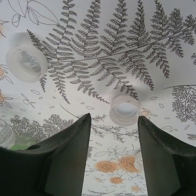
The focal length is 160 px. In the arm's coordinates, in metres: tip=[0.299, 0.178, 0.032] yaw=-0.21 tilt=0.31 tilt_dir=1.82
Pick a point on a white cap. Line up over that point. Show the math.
White cap: pixel (124, 109)
Going straight down, the gripper lands at: (116, 107)
Gap right in the picture ≈ 0.008 m
Gap up in the picture ≈ -0.002 m
Picture right, in the arm's axes = (cos(yaw), sin(yaw)) = (cos(-0.21), sin(-0.21)) = (0.978, -0.208)
Picture up, in the arm's axes = (-sin(yaw), cos(yaw)) = (0.208, 0.978)
Move = gap right × picture right + gap up × picture up = 0.008 × (0.978, -0.208) + (-0.002) × (0.208, 0.978) = (0.007, -0.004) m
Goal = tip + move = (0.299, 0.178) + (0.007, -0.004) = (0.306, 0.174) m
Length of the move = √(0.007² + (-0.004)²) = 0.008 m
Lined up before moving (within 0.02 m)? 0.008 < 0.02, so yes
